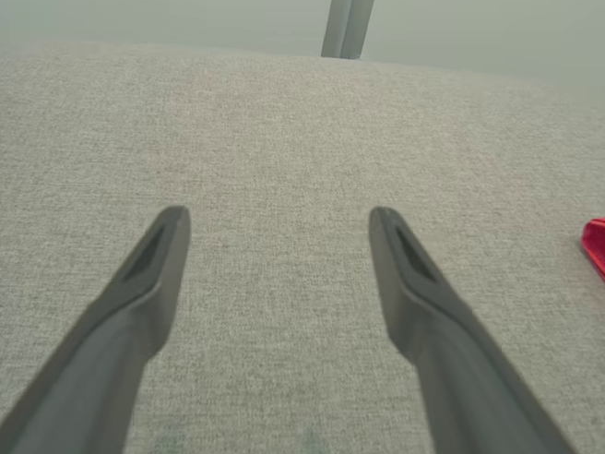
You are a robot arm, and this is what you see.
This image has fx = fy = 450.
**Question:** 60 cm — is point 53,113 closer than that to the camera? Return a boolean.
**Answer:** True

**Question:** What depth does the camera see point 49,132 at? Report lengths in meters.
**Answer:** 0.241 m

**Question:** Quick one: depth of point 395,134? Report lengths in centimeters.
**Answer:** 29.4 cm

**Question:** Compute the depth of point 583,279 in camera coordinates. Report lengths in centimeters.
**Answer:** 22.5 cm

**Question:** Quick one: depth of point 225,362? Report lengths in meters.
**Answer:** 0.165 m

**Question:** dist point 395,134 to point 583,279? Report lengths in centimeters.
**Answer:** 13.2 cm

